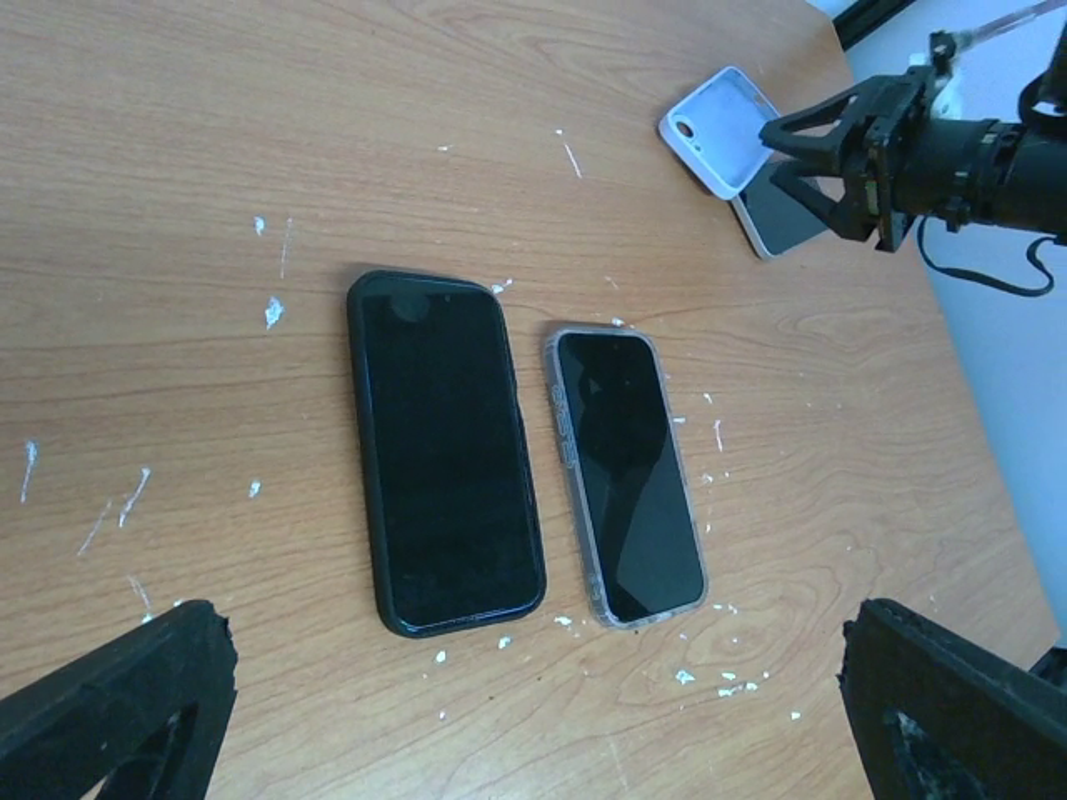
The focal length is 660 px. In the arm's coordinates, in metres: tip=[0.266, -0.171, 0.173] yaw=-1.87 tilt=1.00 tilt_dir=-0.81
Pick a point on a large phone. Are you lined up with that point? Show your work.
Large phone: at (442, 475)
Where the gripper would land if lowered straight down: (247, 657)
Gap right in the picture ≈ 0.065 m
Gap up in the picture ≈ 0.072 m
Picture right, in the arm's axes = (cos(yaw), sin(yaw)) = (cos(-1.87), sin(-1.87)) = (-0.295, -0.956)
Picture up, in the arm's axes = (-sin(yaw), cos(yaw)) = (0.956, -0.295)
Move = gap right × picture right + gap up × picture up = 0.065 × (-0.295, -0.956) + 0.072 × (0.956, -0.295) = (0.050, -0.083) m
New position = tip + move = (0.266, -0.171) + (0.050, -0.083) = (0.316, -0.254) m
Length of the move = √(0.050² + (-0.083)²) = 0.097 m
Lined up (within 0.02 m)? 0.097 ≥ 0.02, so no
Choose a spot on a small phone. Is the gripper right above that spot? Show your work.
Small phone: at (627, 475)
Where the gripper would land if lowered straight down: (247, 657)
Gap right in the picture ≈ 0.169 m
Gap up in the picture ≈ 0.089 m
Picture right, in the arm's axes = (cos(yaw), sin(yaw)) = (cos(-1.87), sin(-1.87)) = (-0.295, -0.956)
Picture up, in the arm's axes = (-sin(yaw), cos(yaw)) = (0.956, -0.295)
Move = gap right × picture right + gap up × picture up = 0.169 × (-0.295, -0.956) + 0.089 × (0.956, -0.295) = (0.035, -0.188) m
New position = tip + move = (0.266, -0.171) + (0.035, -0.188) = (0.301, -0.359) m
Length of the move = √(0.035² + (-0.188)²) = 0.191 m
Lined up (within 0.02 m)? 0.191 ≥ 0.02, so no
